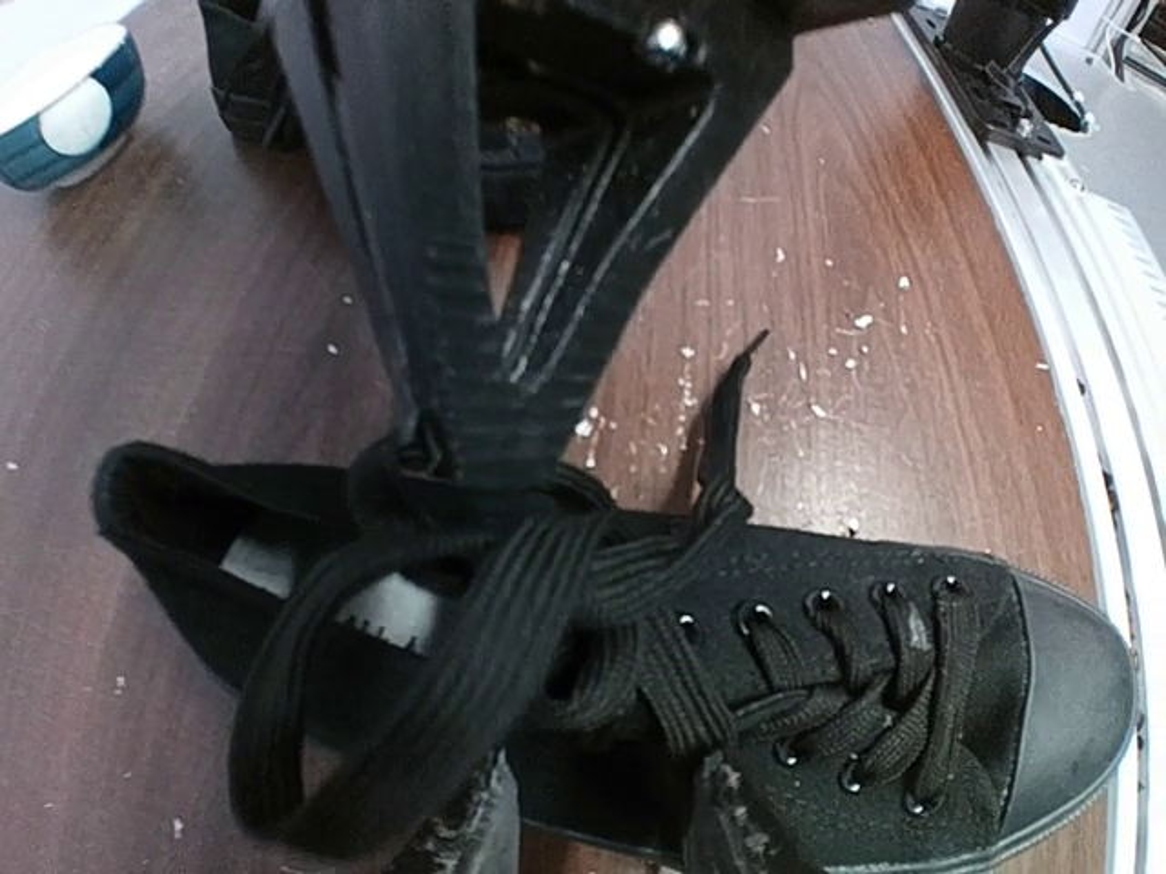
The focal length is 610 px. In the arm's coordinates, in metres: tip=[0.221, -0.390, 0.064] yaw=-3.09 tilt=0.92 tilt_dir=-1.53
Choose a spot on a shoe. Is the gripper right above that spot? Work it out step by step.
Shoe: pixel (917, 709)
Spot straight below the gripper: (603, 771)
Error right in the picture ~ 0.063 m
Error up in the picture ~ 0.008 m
Picture right, in the arm's axes = (cos(yaw), sin(yaw)) = (cos(-3.09), sin(-3.09)) = (-0.999, -0.052)
Picture up, in the arm's axes = (-sin(yaw), cos(yaw)) = (0.052, -0.999)
Move = error right * picture right + error up * picture up = 0.063 * (-0.999, -0.052) + 0.008 * (0.052, -0.999) = (-0.063, -0.011) m
New position = tip + move = (0.221, -0.390) + (-0.063, -0.011) = (0.158, -0.401) m
Length of the move = sqrt((-0.063)**2 + (-0.011)**2) = 0.064 m
Lined up (within 0.02 m)? 0.064 >= 0.02, so no
